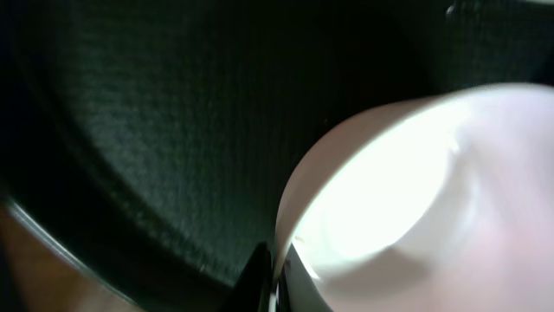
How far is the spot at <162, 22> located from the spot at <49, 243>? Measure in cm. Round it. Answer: 10
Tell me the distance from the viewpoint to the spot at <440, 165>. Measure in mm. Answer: 118
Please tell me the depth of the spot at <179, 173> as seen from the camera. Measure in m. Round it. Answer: 0.11
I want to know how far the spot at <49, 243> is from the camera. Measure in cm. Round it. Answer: 11
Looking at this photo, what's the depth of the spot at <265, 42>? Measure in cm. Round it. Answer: 10
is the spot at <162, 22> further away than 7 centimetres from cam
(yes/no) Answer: Yes.
